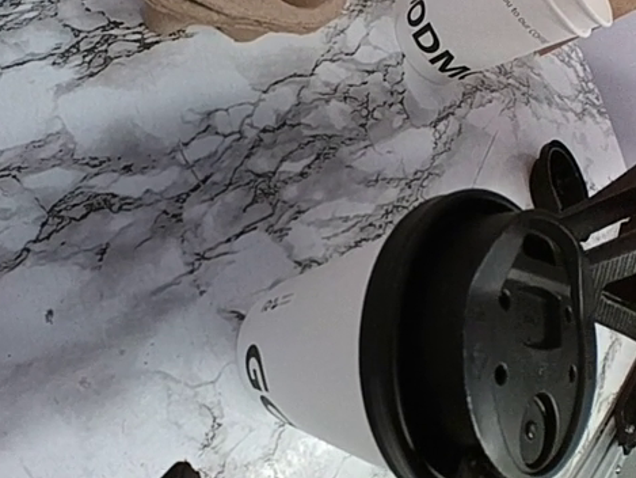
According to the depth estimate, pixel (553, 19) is 21 centimetres from the camera.
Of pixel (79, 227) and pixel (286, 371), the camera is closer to pixel (286, 371).
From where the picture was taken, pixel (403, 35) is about 28 centimetres away.
